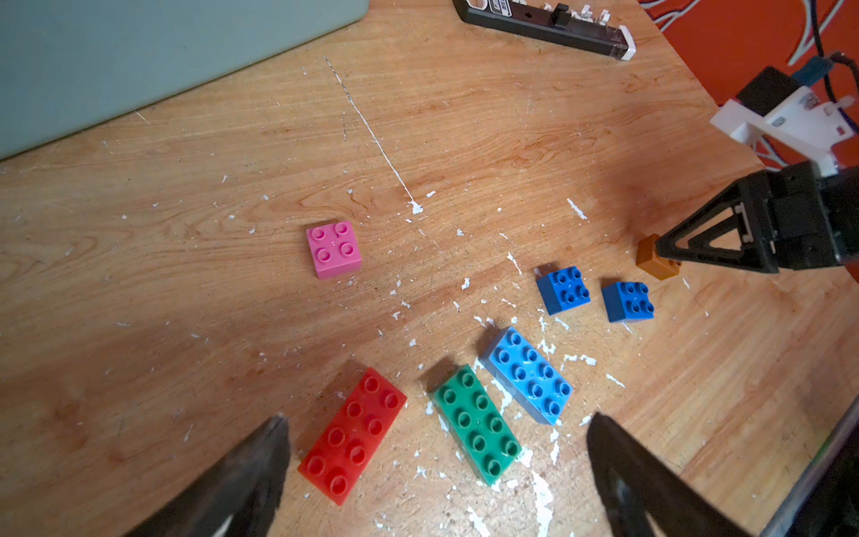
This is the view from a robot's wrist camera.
Input: When the light blue brick at 529,373 and the pink brick at 334,249 are slid together sideways, which edge of the pink brick at 334,249 makes contact, left or right?
(1) right
(2) left
Output: (1)
Input: Which side of the light blue brick at 529,373 is the inner side, facing the pink brick at 334,249, in the image, right or left?
(1) left
(2) right
Output: (1)
